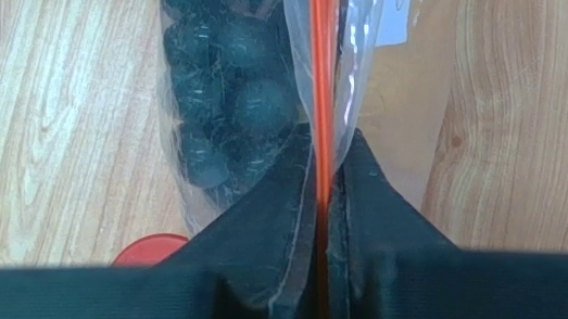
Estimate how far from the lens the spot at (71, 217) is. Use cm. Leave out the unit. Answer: 33.8
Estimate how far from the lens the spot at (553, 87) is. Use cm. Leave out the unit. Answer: 35.0
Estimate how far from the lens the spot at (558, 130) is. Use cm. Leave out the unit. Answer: 34.7
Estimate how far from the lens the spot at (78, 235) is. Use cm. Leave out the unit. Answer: 33.7
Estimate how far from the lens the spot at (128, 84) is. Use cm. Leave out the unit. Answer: 34.7
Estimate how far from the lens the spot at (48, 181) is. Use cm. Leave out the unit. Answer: 34.0
